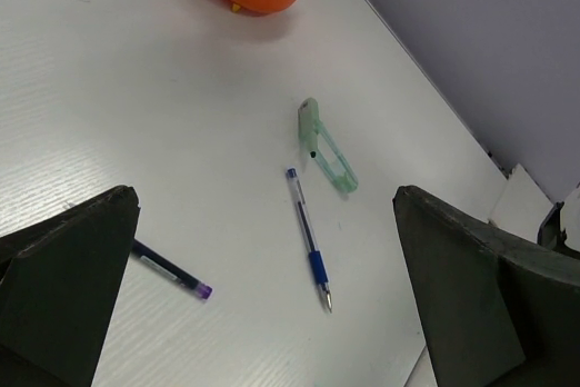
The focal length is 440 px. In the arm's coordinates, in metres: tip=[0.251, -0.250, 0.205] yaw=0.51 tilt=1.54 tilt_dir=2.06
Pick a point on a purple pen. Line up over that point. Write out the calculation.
Purple pen: pixel (170, 269)
Going straight down, the gripper lands at: (117, 325)
Error right in the picture ≈ 0.028 m
Error up in the picture ≈ 0.042 m
Picture right, in the arm's axes = (cos(yaw), sin(yaw)) = (cos(0.51), sin(0.51)) = (0.873, 0.488)
Picture up, in the arm's axes = (-sin(yaw), cos(yaw)) = (-0.488, 0.873)
Move = error right × picture right + error up × picture up = 0.028 × (0.873, 0.488) + 0.042 × (-0.488, 0.873) = (0.004, 0.050) m
Goal = tip + move = (0.251, -0.250) + (0.004, 0.050) = (0.255, -0.200) m
Length of the move = √(0.004² + 0.050²) = 0.050 m
Already lined up (within 0.02 m)? 0.050 ≥ 0.02, so no
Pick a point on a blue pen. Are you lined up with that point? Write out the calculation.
Blue pen: pixel (309, 238)
Going straight down, the gripper lands at: (117, 325)
Error right in the picture ≈ 0.154 m
Error up in the picture ≈ 0.097 m
Picture right, in the arm's axes = (cos(yaw), sin(yaw)) = (cos(0.51), sin(0.51)) = (0.873, 0.488)
Picture up, in the arm's axes = (-sin(yaw), cos(yaw)) = (-0.488, 0.873)
Move = error right × picture right + error up × picture up = 0.154 × (0.873, 0.488) + 0.097 × (-0.488, 0.873) = (0.087, 0.160) m
Goal = tip + move = (0.251, -0.250) + (0.087, 0.160) = (0.338, -0.090) m
Length of the move = √(0.087² + 0.160²) = 0.182 m
Lined up (within 0.02 m)? 0.182 ≥ 0.02, so no
